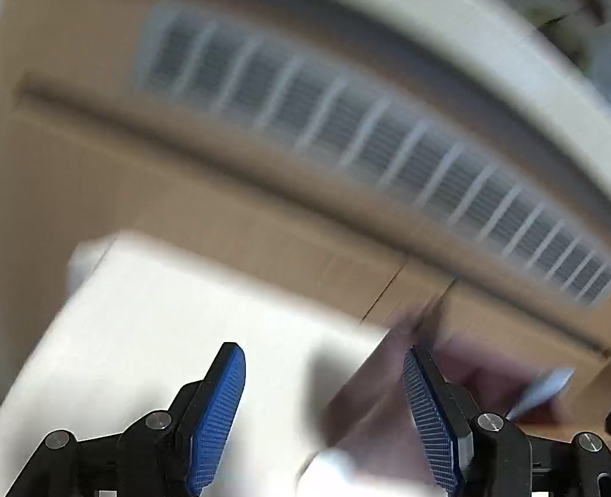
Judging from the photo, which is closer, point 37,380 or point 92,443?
point 92,443

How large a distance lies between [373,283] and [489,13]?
0.270 m

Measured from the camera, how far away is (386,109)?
0.871 ft

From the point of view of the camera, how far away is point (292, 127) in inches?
10.92

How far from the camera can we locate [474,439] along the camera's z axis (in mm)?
71

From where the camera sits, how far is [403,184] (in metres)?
0.298

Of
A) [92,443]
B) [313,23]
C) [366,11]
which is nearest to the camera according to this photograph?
[92,443]

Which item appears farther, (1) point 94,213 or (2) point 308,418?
(1) point 94,213

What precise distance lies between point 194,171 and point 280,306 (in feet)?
0.509

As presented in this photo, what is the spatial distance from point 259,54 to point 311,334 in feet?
0.840

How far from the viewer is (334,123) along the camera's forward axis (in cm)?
27.4

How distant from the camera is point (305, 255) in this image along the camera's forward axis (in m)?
0.341

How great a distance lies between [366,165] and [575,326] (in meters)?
0.370

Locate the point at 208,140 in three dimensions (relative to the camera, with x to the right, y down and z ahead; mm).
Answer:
(-82, -90, 285)

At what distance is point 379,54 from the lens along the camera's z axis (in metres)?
0.244

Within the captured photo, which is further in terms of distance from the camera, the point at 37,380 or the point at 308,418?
the point at 308,418

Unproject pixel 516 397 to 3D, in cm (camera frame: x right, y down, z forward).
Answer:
(18.9, 13.5, 26.3)

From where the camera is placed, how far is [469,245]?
32.5cm

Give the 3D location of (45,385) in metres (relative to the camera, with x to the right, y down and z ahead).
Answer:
(-0.177, 0.091, 0.183)

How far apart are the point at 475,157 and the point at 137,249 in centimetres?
32.5

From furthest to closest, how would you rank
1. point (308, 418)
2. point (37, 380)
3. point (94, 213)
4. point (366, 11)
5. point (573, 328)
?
1. point (573, 328)
2. point (94, 213)
3. point (308, 418)
4. point (366, 11)
5. point (37, 380)

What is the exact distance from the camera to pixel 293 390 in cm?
28.3

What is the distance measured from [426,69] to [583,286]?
0.323 meters
